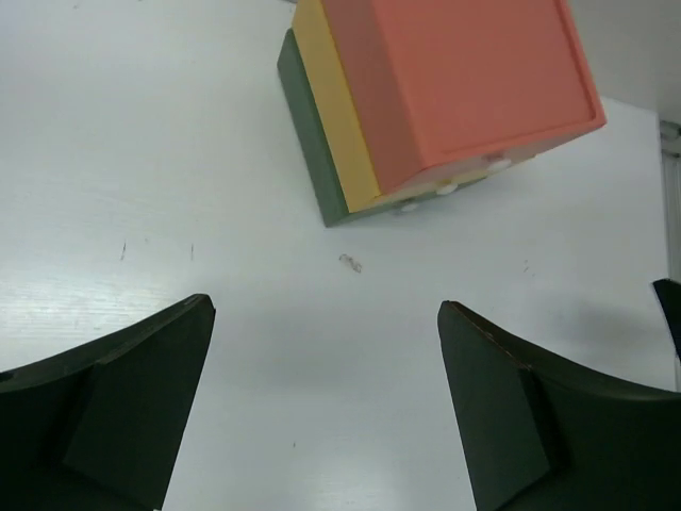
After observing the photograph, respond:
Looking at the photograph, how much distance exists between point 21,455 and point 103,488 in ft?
0.090

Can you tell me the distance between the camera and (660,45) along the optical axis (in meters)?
0.540

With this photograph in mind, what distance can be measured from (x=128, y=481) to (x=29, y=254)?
375mm

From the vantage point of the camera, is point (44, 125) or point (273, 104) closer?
point (44, 125)

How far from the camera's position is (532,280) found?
22.50 inches

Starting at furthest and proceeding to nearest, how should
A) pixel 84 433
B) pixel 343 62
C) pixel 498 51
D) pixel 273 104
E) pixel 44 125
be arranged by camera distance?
pixel 273 104 > pixel 44 125 > pixel 343 62 > pixel 498 51 > pixel 84 433

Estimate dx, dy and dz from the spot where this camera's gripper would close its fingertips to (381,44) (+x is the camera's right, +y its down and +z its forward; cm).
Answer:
(3.4, -16.1, 13.0)

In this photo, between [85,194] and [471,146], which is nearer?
[471,146]

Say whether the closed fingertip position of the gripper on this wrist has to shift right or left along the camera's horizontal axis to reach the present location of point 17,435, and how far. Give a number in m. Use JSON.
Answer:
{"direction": "left", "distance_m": 0.042}

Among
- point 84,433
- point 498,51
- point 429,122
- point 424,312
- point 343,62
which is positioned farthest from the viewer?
point 424,312

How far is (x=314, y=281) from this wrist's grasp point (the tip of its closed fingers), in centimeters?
31.8

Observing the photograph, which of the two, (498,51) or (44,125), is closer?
(498,51)

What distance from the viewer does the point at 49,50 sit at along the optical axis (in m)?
0.405

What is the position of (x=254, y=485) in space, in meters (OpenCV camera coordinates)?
(-0.087, 0.229, 0.419)

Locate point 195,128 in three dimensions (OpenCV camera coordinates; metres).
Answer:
(-0.155, -0.140, 0.443)

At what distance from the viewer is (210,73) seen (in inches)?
17.93

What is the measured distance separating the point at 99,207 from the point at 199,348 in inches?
13.12

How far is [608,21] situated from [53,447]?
655 mm

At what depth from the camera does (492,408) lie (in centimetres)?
9.8

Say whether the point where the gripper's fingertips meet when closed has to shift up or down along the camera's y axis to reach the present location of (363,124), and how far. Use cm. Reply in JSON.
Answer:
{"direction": "up", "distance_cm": 12.3}

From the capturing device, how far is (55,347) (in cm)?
37.7

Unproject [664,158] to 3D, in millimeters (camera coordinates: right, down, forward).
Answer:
(556, -174, 710)

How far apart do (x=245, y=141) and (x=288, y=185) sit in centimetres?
6.8

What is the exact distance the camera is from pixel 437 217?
532mm

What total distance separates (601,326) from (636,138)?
1.065 ft

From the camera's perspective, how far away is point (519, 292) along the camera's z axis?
1.842 feet

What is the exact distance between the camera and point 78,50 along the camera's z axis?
413 millimetres
